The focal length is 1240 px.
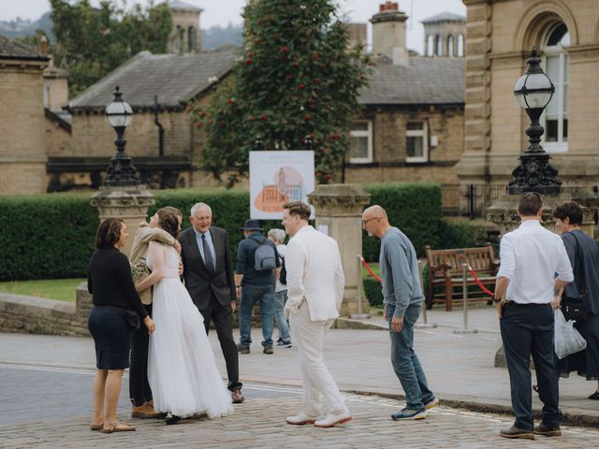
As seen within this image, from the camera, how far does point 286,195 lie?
940 inches

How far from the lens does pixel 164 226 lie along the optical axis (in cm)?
1184

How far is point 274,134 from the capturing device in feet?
121

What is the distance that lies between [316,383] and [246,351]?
20.6 ft

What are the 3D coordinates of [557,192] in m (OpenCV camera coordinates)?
(2.92, -0.37, 14.02)

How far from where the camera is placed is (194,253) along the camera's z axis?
1241 cm

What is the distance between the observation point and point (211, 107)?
3900 centimetres

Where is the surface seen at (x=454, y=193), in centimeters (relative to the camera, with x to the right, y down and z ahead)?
(474, -96, 3788)

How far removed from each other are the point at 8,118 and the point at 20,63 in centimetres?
190

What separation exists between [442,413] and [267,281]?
5591 mm

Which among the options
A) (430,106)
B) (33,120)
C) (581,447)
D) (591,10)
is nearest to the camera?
(581,447)

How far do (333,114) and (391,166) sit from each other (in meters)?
12.8

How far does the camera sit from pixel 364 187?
117 ft

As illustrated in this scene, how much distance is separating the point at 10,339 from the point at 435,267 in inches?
315

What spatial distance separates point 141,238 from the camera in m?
11.8

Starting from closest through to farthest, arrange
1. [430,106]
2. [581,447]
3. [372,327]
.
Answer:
[581,447] < [372,327] < [430,106]

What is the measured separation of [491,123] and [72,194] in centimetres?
1145

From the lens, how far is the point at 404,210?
36406 millimetres

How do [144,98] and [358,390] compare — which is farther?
[144,98]

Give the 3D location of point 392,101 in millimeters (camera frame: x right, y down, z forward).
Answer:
(3765, -4976, 50000)

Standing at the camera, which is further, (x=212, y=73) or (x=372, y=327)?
(x=212, y=73)

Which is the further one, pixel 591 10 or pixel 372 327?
pixel 591 10

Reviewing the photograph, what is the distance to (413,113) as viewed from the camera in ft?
166
